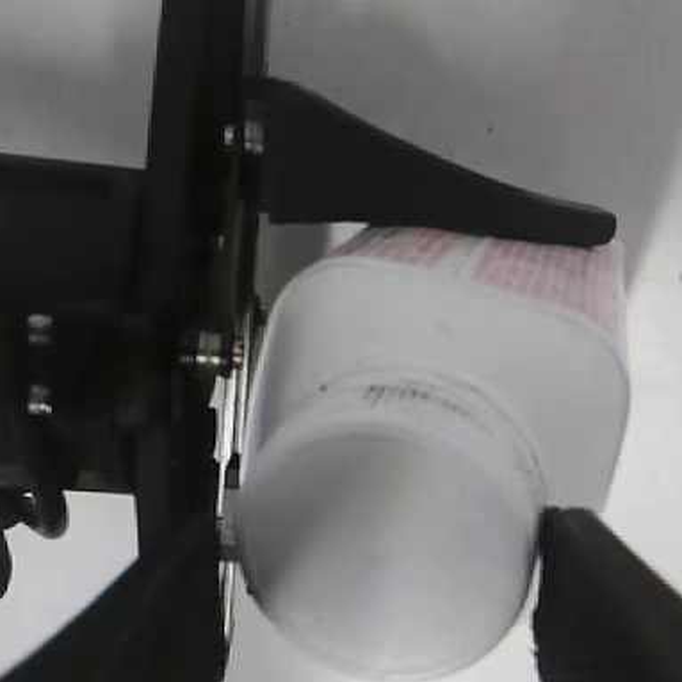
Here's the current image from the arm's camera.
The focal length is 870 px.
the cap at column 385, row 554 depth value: 10.9 centimeters
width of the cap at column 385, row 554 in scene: 3.7 centimeters
